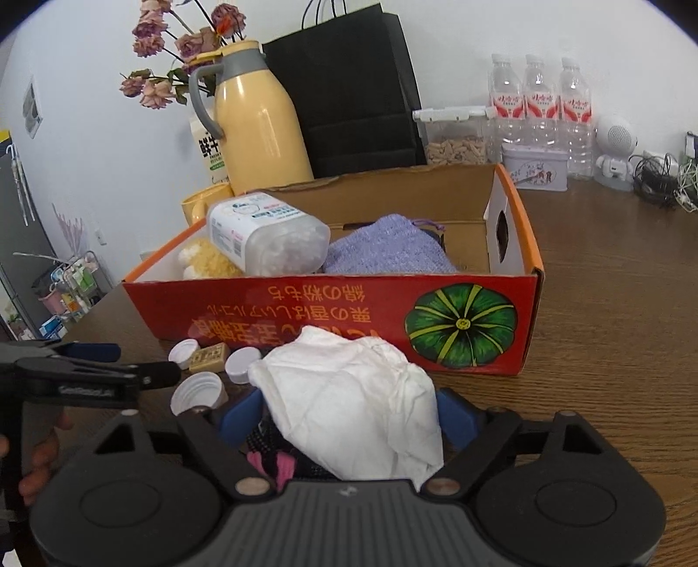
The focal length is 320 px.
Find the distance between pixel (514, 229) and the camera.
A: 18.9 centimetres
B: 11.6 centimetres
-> A
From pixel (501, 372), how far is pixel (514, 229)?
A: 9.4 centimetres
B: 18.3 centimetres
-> A
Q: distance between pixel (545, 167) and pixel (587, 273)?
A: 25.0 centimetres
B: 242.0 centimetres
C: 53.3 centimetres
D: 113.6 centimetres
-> A
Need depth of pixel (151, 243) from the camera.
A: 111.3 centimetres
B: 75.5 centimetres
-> A
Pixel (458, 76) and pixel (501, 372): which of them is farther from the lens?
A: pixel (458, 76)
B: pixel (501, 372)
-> A
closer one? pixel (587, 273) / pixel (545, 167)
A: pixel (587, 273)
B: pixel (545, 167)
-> A
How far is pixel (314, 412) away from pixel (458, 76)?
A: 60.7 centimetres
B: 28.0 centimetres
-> A
